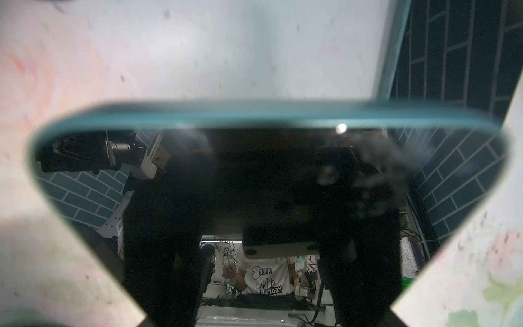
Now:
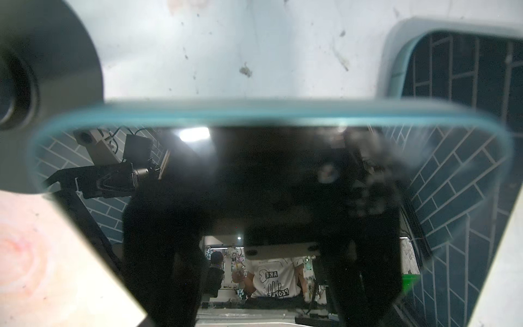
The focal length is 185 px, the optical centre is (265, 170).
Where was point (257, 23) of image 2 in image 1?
out of view
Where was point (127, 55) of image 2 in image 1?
out of view
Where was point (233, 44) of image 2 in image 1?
out of view
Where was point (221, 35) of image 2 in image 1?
out of view
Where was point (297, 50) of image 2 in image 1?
out of view
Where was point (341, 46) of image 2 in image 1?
out of view
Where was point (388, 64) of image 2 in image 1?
out of view
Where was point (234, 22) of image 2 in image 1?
out of view
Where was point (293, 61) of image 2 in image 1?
out of view
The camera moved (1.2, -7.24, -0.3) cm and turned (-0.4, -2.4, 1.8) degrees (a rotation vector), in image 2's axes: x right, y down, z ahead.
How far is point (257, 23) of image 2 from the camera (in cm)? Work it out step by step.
In image 1: out of view, so can't triangulate
Depth by eye ≈ 7.5 cm
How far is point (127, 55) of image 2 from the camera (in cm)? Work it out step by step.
In image 1: out of view, so can't triangulate
Depth by eye ≈ 7.4 cm
